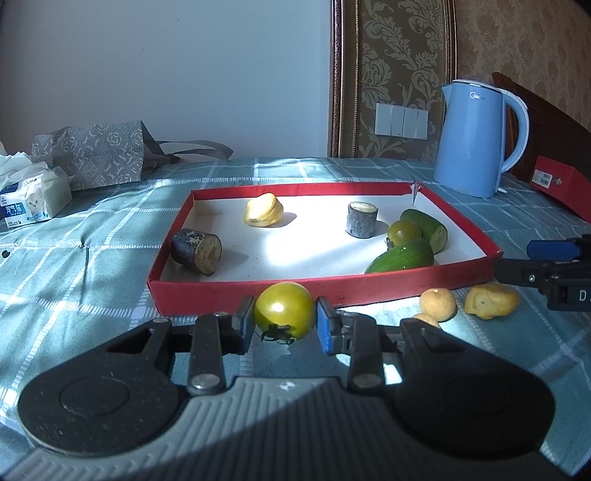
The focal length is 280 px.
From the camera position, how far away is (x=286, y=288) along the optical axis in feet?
0.442

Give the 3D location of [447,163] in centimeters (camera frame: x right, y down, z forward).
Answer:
(32.9, -14.5, 47.9)

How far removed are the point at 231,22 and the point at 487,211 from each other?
2.491 feet

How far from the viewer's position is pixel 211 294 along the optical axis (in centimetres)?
17.9

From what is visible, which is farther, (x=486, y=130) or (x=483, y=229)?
(x=486, y=130)

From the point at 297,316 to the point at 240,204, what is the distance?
0.239 metres

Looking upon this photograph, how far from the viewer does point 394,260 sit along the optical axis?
0.672 feet

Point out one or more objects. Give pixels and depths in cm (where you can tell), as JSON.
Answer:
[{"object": "red box", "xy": [562, 185]}, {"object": "yellow-green tomato", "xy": [285, 311], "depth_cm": 12.7}, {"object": "yellow chunk", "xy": [263, 210], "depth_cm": 29.9}]

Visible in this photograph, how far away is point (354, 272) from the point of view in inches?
9.52

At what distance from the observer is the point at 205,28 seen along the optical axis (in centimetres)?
57.4

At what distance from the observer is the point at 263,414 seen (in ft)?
0.165

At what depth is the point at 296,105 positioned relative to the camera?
0.698m

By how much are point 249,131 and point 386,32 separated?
1.581 feet

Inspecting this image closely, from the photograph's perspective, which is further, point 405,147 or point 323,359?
point 405,147

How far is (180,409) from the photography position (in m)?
0.050

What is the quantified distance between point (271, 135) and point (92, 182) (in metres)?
0.485

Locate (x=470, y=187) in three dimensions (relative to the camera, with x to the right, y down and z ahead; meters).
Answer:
(0.365, -0.095, 0.452)
